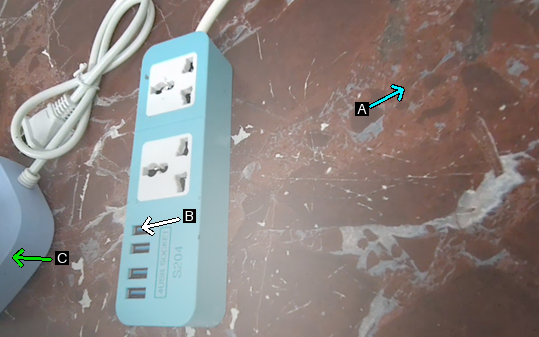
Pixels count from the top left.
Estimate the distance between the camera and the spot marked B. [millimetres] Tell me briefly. The spot marked B sits about 199 mm away.
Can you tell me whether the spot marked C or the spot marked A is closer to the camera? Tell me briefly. Going with the spot marked A.
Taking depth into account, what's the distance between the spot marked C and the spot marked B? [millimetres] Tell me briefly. About 109 mm, straight-line.
